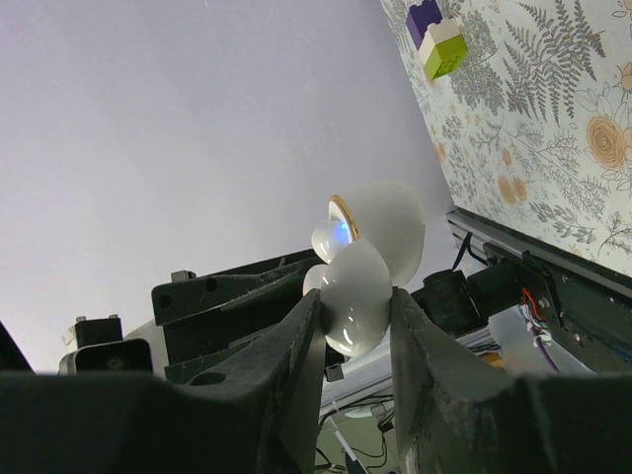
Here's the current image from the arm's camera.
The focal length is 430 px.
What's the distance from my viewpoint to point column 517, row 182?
It's roughly 45.4cm from the lens.
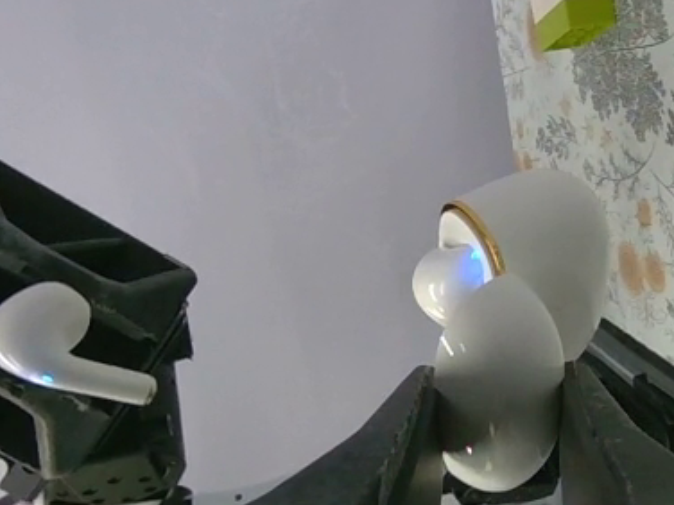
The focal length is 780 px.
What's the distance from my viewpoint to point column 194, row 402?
It's roughly 89.2cm from the lens.
